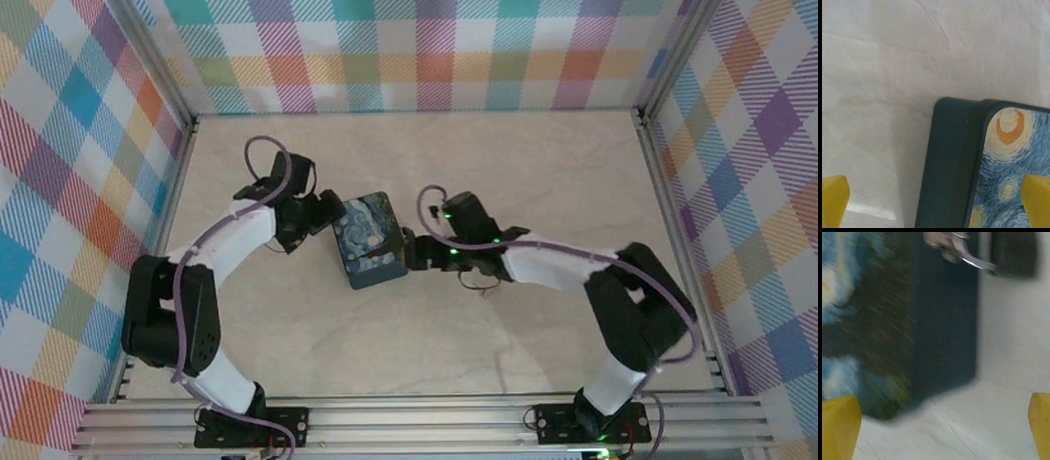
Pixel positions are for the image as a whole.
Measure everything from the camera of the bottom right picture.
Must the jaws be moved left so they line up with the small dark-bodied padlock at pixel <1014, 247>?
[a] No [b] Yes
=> [a] No
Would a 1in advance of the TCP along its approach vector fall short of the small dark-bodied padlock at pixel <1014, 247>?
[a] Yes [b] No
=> [a] Yes
